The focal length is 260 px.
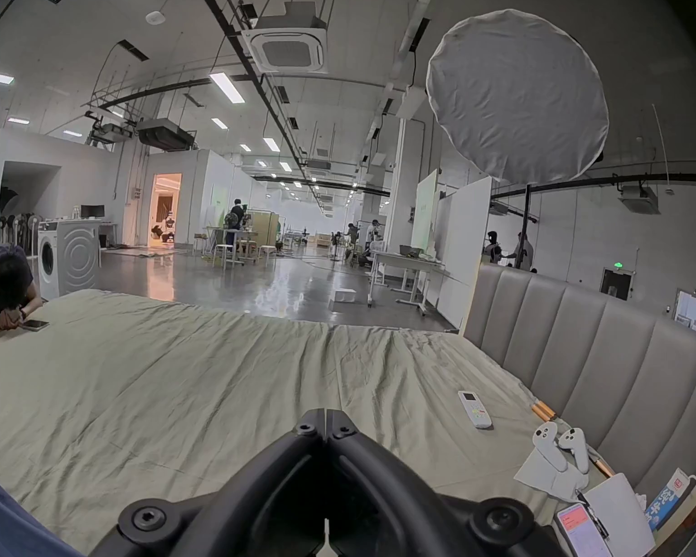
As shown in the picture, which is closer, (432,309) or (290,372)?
(290,372)

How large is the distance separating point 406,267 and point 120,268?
4.969 metres

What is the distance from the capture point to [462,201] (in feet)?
10.346

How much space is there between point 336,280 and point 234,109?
18.599 ft

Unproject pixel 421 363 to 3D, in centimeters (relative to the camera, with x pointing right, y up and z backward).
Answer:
(23.7, -26.7, -77.0)

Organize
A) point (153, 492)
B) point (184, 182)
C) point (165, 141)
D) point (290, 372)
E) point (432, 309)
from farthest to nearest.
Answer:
point (184, 182), point (165, 141), point (432, 309), point (290, 372), point (153, 492)

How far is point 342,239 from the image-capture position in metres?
7.208

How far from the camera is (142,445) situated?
25.9cm

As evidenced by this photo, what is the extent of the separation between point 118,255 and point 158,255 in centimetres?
106.2

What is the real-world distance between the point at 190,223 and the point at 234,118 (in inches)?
130.36

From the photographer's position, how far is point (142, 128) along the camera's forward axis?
445.4 cm

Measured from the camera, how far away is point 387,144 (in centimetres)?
675.5

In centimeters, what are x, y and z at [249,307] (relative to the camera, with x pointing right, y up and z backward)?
(-111.2, -31.9, -276.2)

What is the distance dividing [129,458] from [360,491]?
42.2cm

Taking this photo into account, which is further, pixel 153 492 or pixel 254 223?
pixel 254 223

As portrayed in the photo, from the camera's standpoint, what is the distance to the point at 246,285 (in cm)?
372.3

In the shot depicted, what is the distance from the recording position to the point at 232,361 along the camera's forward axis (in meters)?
0.605

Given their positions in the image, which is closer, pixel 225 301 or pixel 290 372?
pixel 290 372

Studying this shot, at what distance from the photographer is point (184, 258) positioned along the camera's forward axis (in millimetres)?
5169

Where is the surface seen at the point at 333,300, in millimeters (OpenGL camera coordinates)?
(-195, -288, -3410)

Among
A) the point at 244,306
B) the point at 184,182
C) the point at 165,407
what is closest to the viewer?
the point at 165,407

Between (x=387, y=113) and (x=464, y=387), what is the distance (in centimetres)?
694.7

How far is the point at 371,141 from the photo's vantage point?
691.2 cm
